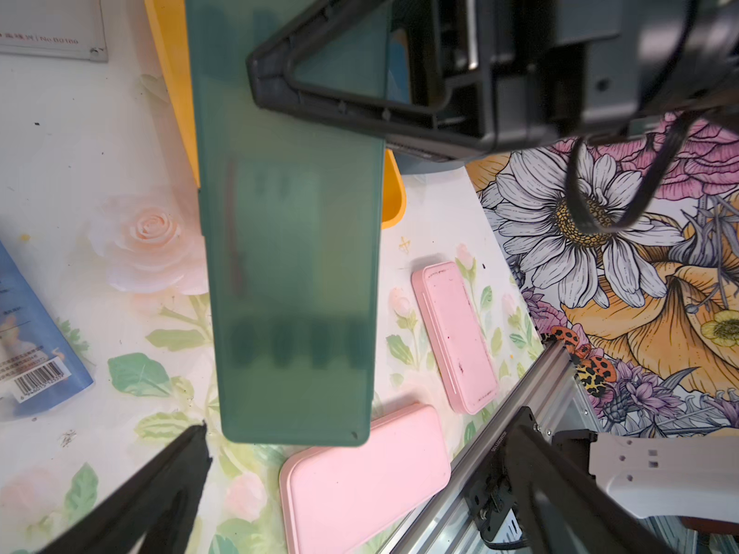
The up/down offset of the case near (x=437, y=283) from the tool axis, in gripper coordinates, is 14 cm down.
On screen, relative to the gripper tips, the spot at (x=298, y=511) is lower.
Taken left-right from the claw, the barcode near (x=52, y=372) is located 22 cm to the left.
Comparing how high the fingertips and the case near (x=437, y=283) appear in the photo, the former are lower.
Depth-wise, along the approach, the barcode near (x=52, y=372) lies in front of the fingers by 11 cm.
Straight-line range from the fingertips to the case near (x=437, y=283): 38 cm.
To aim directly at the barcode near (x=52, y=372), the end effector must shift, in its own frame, down.
